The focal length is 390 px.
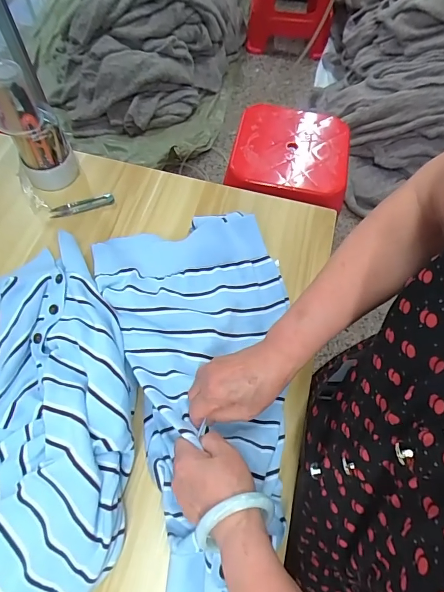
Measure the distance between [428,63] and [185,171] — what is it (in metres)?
0.992

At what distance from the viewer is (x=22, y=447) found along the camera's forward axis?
43.7 cm

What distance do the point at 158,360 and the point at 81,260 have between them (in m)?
0.199

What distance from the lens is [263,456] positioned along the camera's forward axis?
1.413ft

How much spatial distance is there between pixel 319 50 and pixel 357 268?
2265 mm

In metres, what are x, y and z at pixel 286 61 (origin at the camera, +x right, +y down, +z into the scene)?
(0.340, -1.244, 2.058)

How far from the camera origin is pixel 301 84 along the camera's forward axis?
1.994 m

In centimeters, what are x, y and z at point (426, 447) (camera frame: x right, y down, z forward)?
(9.9, 7.4, 19.1)

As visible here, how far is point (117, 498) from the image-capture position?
0.423 meters

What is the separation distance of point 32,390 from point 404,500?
43.0 centimetres

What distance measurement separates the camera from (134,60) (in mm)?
1673

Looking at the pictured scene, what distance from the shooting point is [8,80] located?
20.20 inches

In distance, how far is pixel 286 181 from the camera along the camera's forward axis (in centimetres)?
100.4

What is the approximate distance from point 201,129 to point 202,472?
1.680 m

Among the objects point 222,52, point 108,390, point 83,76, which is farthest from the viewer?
point 222,52

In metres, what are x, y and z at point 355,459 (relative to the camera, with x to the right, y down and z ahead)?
(0.091, 0.111, 0.269)

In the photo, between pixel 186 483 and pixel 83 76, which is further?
pixel 83 76

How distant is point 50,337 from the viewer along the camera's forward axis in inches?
19.50

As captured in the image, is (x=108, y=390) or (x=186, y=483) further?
(x=108, y=390)

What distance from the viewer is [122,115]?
1739 mm

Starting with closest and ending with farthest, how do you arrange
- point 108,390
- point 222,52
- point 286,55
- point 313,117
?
point 108,390
point 313,117
point 222,52
point 286,55

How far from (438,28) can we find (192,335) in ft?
5.163
